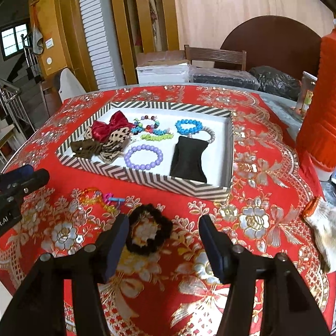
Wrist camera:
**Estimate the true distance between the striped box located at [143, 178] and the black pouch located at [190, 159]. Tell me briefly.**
Estimated: 7.1 centimeters.

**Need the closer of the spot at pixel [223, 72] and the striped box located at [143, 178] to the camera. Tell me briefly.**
The striped box located at [143, 178] is closest.

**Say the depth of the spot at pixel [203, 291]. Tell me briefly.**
Looks like 13.2 centimeters.

